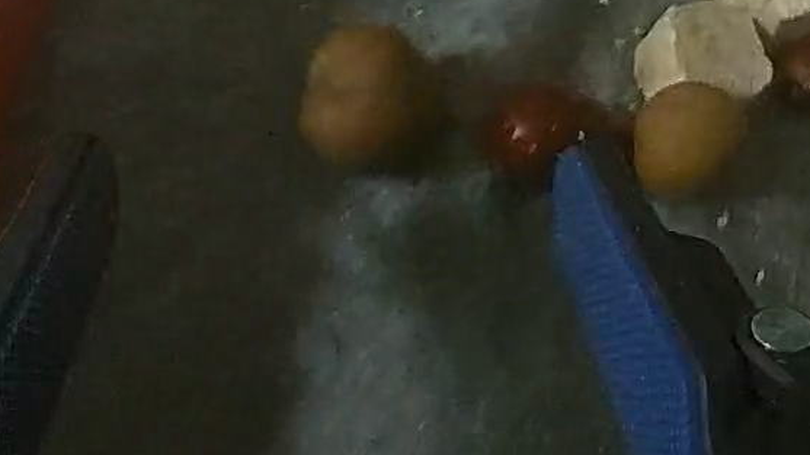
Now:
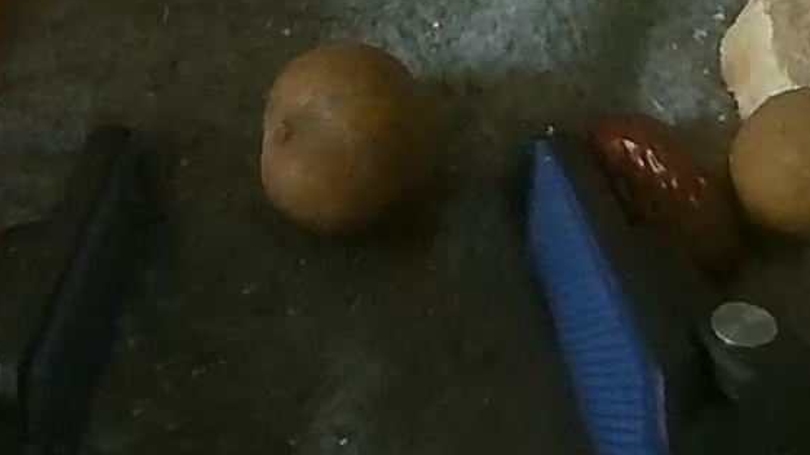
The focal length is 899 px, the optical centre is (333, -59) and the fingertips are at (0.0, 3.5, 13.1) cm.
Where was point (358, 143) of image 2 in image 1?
[374, 100]
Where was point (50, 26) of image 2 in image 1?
out of view
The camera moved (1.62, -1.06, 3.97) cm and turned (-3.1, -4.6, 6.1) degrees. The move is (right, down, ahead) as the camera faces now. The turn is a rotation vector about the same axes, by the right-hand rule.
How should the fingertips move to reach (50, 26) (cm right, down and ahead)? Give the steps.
In image 1: out of view, so can't triangulate
Depth by eye: about 13.7 cm
Right of the camera: about -4.5 cm
Down from the camera: about 1.4 cm
From the fingertips = (right, down, depth) - fingertips = (-4.5, 1.4, 13.7) - (0.0, 3.5, 13.1) = (-4.5, -2.1, 0.6) cm
Between the fingers? no
